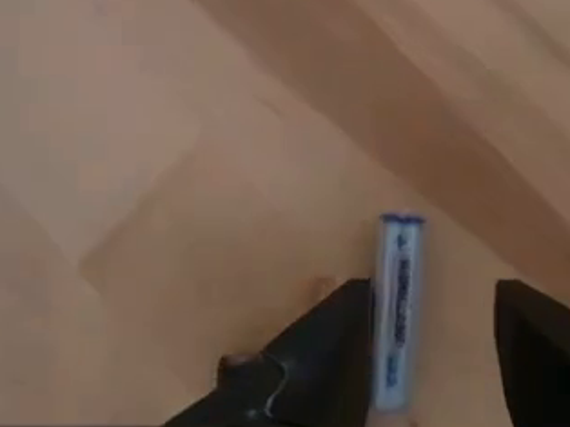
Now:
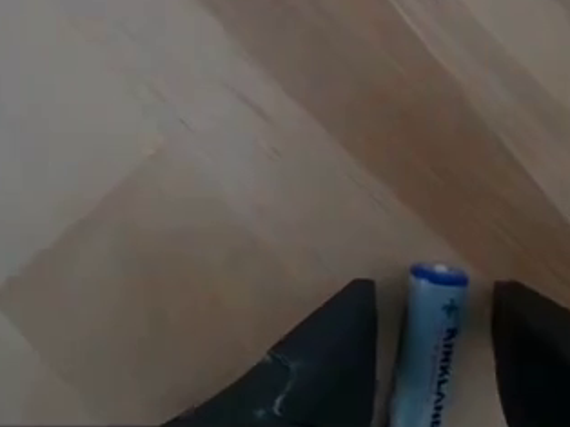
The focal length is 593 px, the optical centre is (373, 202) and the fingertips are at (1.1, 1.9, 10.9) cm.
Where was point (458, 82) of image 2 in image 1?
[439, 87]
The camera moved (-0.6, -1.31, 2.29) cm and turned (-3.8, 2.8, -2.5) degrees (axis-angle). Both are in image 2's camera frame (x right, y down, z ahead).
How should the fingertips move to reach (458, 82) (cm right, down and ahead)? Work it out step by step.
Same point in image 1: (439, 87)
Lens distortion: small
Without the rotation = (439, 87) rotated by (3.8, -2.8, 2.5) degrees = (416, 49)
Shift in x = 416 - 458 = -42 px
Pixels from centre = 416 - 373 = 43 px
Depth = (focal length * move right - pixels from centre * move ahead) / shift = (593 * (-0.6) - 43 * 2.29) / (-42) = (-355.8 - 98.47) / (-42) = -454.27 / (-42) = 10.8 cm
Right of the camera = (x - centre x) * depth / focal length = (458 - 373) * 10.8 / 593 = 1.5 cm
Down from the camera = (y - centre y) * depth / focal length = (82 - 202) * 10.8 / 593 = -2.2 cm
From the fingertips = (right, down, depth) - fingertips = (1.5, -2.2, 10.8) - (1.1, 1.9, 10.9) = (0.4, -4.1, -0.1) cm
If I closed now, would that point be between the fingertips? no
